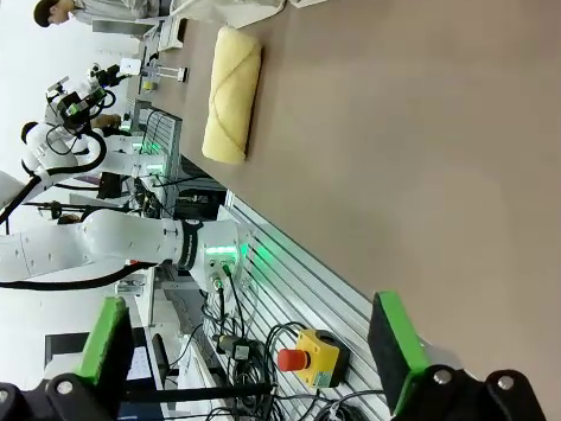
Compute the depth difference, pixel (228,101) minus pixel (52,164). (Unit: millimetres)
About -391 millimeters.
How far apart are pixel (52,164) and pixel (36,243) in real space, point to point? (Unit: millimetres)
About 302 millimeters.
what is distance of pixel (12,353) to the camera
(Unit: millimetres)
About 3524 millimeters.
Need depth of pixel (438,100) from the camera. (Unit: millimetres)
About 352 millimeters.
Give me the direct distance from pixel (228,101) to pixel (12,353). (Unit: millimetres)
About 4136 millimeters.
